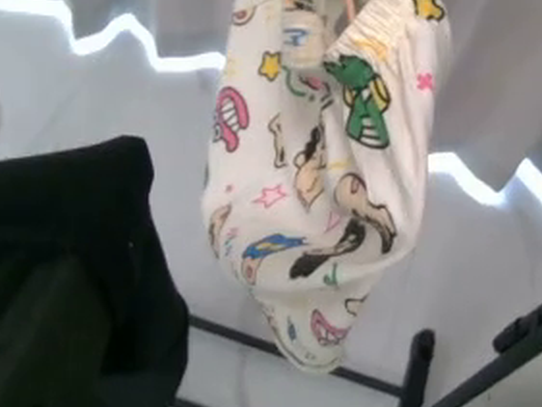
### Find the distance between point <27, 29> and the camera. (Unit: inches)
56

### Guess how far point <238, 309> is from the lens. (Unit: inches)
48

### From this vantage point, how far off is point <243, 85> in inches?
21

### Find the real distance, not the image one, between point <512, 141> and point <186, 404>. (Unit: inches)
30

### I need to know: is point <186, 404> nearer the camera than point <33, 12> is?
Yes

